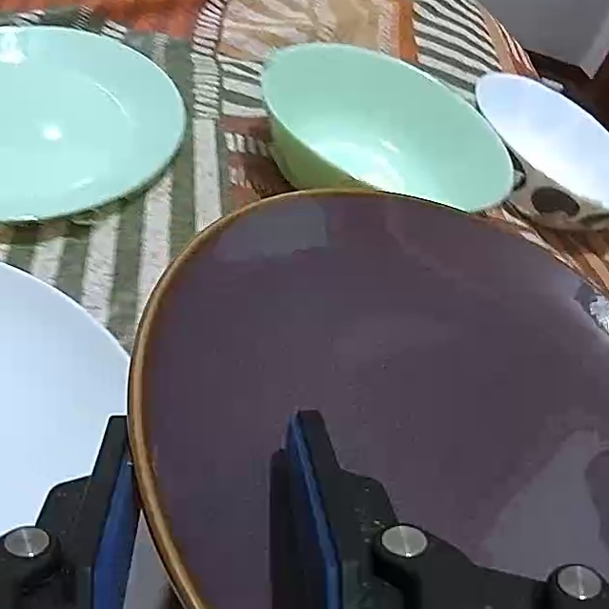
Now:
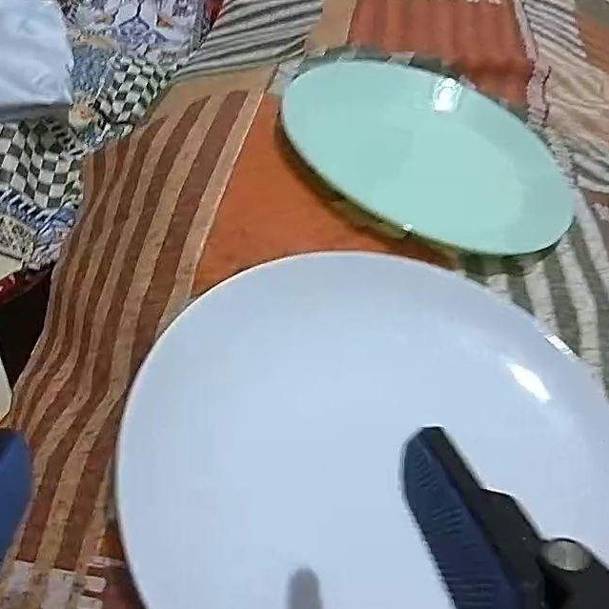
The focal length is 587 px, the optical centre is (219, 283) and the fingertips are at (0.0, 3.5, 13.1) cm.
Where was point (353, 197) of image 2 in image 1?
out of view
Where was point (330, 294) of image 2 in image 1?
out of view
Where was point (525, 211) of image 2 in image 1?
[125, 158]
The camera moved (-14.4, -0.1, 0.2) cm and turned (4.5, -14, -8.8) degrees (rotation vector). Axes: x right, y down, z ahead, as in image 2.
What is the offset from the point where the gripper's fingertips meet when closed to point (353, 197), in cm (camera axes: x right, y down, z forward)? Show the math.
In image 1: out of view, so can't triangulate
Depth by eye ~ 26.6 cm
Right of the camera ~ 6.2 cm
Down from the camera ~ -4.0 cm
Offset = (right, down, depth) - fingertips = (6.2, -4.0, 26.6) - (0.0, 3.5, 13.1) = (6.2, -7.5, 13.5) cm
Is that point where the fingertips would close? no
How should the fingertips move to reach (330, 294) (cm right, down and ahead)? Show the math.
In image 1: out of view, so can't triangulate
Depth by eye ~ 22.3 cm
Right of the camera = (x - centre x) * depth / focal length = (330 - 219) * 22.3 / 587 = 4.2 cm
Down from the camera = (y - centre y) * depth / focal length = (294 - 283) * 22.3 / 587 = 0.4 cm
Offset = (right, down, depth) - fingertips = (4.2, 0.4, 22.3) - (0.0, 3.5, 13.1) = (4.2, -3.1, 9.2) cm
Is that point where the fingertips would close? no
